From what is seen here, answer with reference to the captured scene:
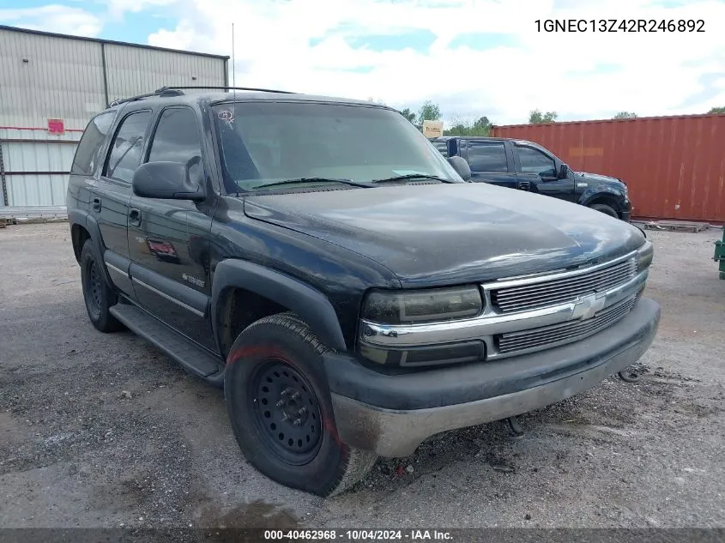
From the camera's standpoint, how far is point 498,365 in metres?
2.35

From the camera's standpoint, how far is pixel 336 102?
3850 mm

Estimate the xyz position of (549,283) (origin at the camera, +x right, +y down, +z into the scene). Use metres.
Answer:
(0.77, 0.05, 2.44)

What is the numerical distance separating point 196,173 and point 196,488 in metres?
1.64

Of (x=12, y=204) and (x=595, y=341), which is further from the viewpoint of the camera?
(x=12, y=204)

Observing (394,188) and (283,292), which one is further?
(394,188)

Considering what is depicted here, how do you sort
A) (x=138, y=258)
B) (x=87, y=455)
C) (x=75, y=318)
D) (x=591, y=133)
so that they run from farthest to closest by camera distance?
1. (x=591, y=133)
2. (x=75, y=318)
3. (x=138, y=258)
4. (x=87, y=455)

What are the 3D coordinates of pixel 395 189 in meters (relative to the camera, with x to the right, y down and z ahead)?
(0.19, -0.47, 3.34)

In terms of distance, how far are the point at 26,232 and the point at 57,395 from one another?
1045cm

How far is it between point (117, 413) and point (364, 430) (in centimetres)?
206

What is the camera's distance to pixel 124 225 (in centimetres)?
411

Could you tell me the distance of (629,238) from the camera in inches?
118

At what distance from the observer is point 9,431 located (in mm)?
3387

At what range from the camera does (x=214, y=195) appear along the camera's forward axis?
3105mm

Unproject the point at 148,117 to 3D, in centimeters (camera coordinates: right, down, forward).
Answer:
(-148, -107, 409)

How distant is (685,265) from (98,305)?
7949mm

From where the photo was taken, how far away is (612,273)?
2768 millimetres

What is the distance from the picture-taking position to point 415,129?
422cm

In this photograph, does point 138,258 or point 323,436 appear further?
point 138,258

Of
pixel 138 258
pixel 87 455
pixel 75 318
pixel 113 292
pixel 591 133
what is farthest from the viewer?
pixel 591 133

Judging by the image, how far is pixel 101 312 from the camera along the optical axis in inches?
202

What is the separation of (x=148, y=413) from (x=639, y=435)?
288 centimetres

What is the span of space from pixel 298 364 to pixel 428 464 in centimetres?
99
